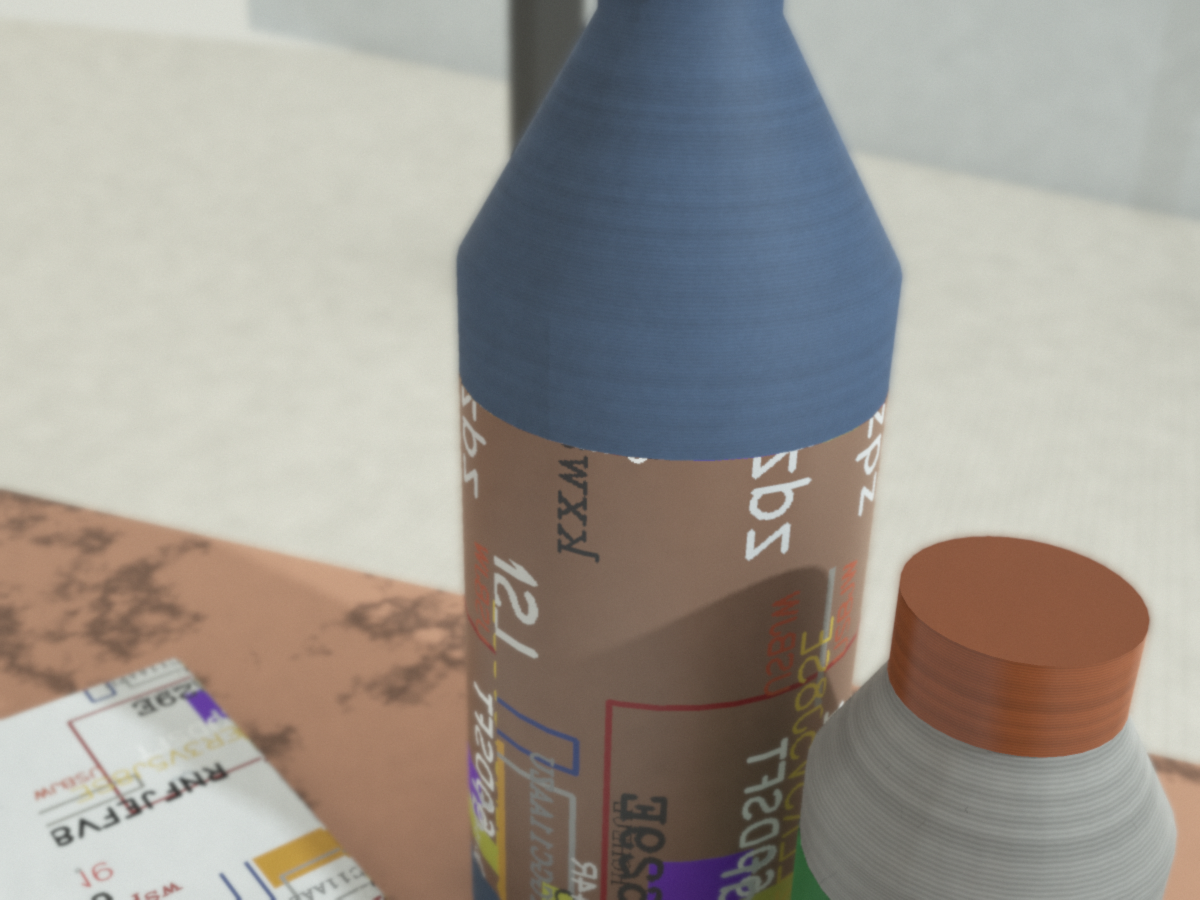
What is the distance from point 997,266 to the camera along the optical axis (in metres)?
2.914

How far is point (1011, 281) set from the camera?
2.828m

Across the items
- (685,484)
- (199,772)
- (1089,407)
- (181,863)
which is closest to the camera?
(685,484)

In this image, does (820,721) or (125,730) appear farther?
(125,730)

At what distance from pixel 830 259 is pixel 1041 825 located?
76 mm

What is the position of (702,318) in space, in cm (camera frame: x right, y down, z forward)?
(1.3, -1.7, 17.7)

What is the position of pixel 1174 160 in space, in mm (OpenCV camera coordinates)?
(1354, -682, 3234)

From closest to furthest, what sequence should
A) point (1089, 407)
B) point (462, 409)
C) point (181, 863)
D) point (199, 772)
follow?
point (462, 409) < point (181, 863) < point (199, 772) < point (1089, 407)

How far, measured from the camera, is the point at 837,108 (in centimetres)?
376.5

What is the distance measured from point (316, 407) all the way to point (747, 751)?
6.733 feet

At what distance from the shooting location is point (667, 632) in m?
0.196

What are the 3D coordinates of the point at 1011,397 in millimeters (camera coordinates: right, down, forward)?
(689, -88, 2296)

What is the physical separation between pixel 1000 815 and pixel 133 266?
2.848 metres

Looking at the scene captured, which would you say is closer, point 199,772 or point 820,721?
point 820,721

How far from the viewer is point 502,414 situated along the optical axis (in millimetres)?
194

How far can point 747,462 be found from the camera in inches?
7.31

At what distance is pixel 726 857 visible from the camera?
0.217 m

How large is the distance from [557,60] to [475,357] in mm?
2482

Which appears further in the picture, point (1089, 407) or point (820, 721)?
point (1089, 407)

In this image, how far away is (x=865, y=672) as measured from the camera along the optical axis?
5.187 ft

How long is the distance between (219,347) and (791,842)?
231.7cm

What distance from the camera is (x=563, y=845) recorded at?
0.219 metres

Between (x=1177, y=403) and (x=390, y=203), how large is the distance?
5.946 feet
